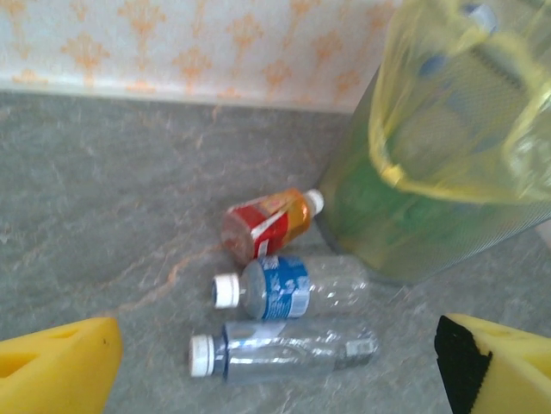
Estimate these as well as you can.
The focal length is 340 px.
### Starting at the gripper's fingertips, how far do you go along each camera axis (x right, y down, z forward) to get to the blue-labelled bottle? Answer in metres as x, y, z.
(0.020, 0.041, 0.230)

